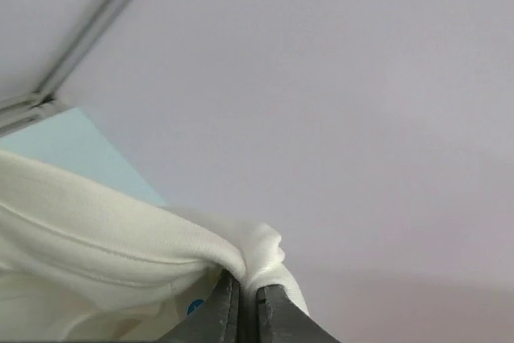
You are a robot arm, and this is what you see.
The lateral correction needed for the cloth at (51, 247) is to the left.
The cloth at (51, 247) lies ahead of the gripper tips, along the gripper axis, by 8 mm.
